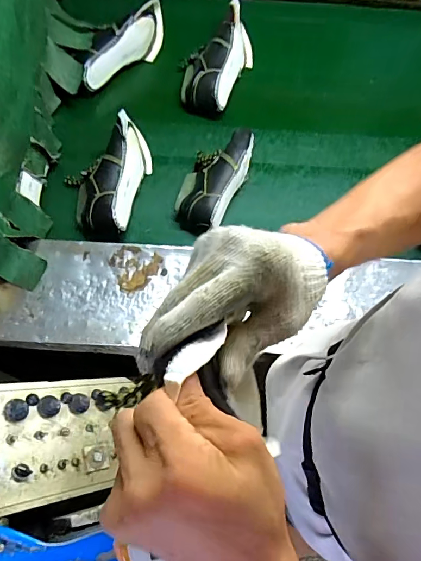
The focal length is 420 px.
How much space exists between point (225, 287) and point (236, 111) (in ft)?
3.309

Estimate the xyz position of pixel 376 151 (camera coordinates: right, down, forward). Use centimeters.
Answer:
(39.9, -28.0, 108.5)

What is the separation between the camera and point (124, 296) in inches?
34.77

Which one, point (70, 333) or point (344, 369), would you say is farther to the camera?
point (70, 333)

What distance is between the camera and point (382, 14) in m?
1.271

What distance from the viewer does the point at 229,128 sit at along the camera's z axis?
3.624 ft

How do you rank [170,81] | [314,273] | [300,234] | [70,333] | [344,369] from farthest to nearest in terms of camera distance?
[170,81]
[70,333]
[344,369]
[300,234]
[314,273]

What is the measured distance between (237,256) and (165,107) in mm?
974

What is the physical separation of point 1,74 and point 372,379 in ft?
2.954

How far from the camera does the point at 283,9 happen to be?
1.265m

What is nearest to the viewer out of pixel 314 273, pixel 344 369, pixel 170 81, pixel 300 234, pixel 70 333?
pixel 314 273

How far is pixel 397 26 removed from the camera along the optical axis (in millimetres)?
1295

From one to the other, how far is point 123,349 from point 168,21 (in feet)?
2.874

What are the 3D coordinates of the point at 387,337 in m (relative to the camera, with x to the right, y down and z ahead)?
(0.143, 0.053, 0.334)

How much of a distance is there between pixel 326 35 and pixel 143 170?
0.669 meters

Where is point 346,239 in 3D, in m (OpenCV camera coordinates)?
(0.110, -0.024, 0.350)

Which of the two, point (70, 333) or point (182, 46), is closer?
point (70, 333)

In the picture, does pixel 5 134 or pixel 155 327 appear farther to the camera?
pixel 5 134

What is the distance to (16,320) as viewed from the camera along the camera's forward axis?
2.755ft

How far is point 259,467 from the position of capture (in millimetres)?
193

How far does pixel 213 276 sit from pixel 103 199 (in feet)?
2.366

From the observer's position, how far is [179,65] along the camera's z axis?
1172mm

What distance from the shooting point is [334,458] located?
1.170 feet
